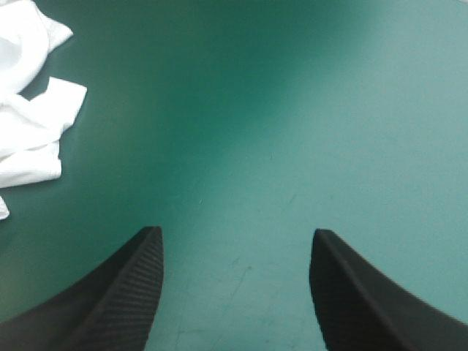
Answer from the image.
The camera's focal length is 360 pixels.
Estimate the left/right move needed to align the gripper with the T-shirt seen at [33, 124].
left: 205 mm
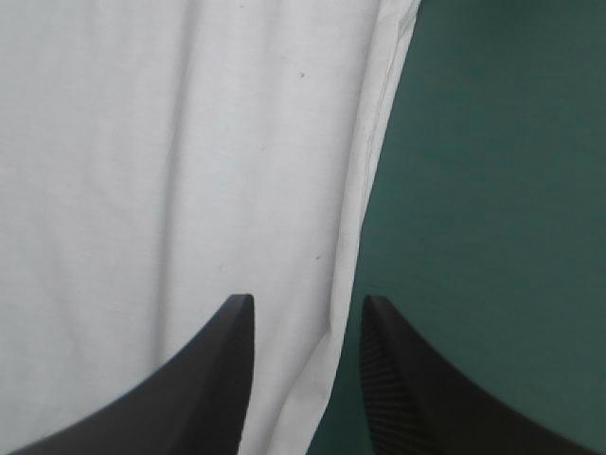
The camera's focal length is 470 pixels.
Estimate the left/right move needed to align the gripper with the T-shirt seen at [170, 171].
left: 79 mm
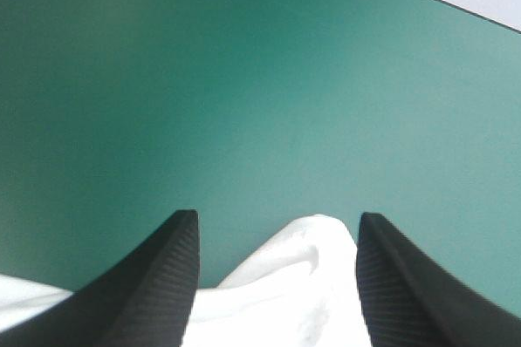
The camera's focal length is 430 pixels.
Estimate the left/right move needed to align the gripper with the T-shirt seen at [291, 289].
right: 10 mm
